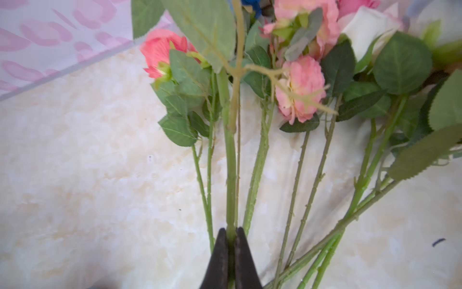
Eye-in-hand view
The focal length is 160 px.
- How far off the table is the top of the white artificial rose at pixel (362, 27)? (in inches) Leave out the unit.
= 2.8
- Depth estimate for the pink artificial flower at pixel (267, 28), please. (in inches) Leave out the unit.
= 7.2
